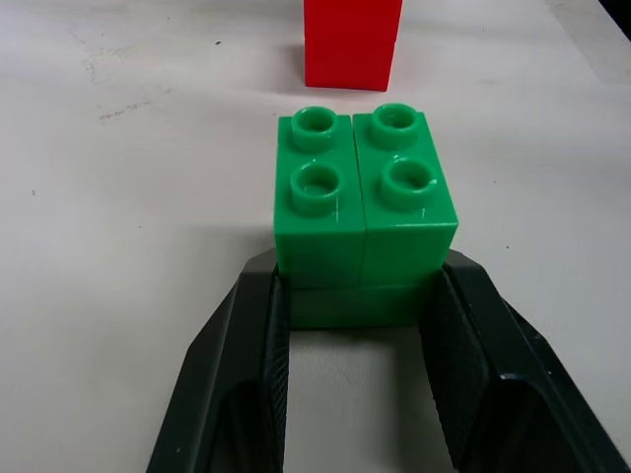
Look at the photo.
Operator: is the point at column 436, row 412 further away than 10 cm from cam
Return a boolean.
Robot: false
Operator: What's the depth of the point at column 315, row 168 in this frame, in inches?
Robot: around 3.1 in
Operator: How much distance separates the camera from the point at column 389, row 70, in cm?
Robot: around 14.0 cm
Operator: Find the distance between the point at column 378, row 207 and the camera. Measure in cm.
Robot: around 7.3 cm
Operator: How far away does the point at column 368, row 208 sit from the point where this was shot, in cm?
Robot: around 7.3 cm
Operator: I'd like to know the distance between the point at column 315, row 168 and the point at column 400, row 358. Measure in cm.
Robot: around 4.5 cm
